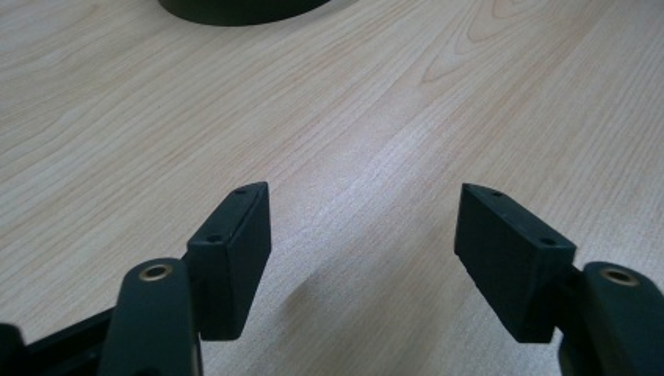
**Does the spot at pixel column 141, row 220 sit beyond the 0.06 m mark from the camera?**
yes

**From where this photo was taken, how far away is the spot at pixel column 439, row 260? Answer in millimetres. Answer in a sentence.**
Seen from the camera, the spot at pixel column 439, row 260 lies at a depth of 122 mm.

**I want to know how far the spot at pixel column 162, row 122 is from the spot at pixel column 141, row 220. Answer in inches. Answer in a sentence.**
The vector from the spot at pixel column 162, row 122 to the spot at pixel column 141, row 220 has a length of 2.2 in.

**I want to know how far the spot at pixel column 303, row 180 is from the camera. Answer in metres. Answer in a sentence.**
The camera sees the spot at pixel column 303, row 180 at a depth of 0.144 m.

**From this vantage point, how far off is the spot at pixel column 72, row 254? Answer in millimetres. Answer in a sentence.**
In this image, the depth of the spot at pixel column 72, row 254 is roughly 130 mm.

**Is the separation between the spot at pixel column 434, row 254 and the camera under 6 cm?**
no

